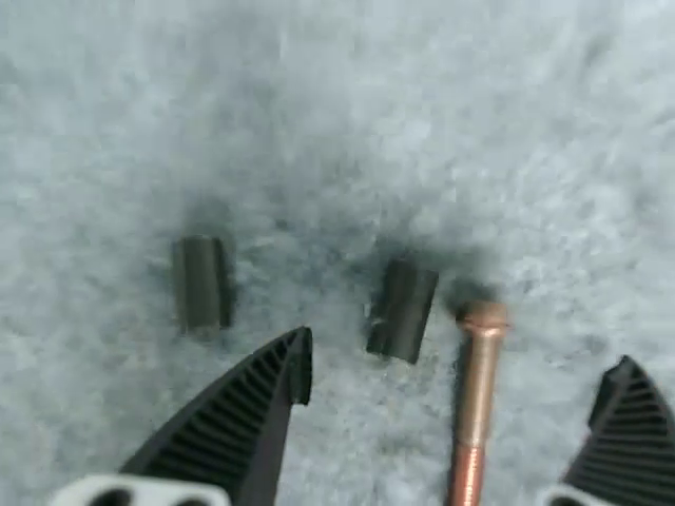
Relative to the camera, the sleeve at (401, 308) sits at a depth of 16 centimetres.
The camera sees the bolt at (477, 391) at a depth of 15 centimetres.
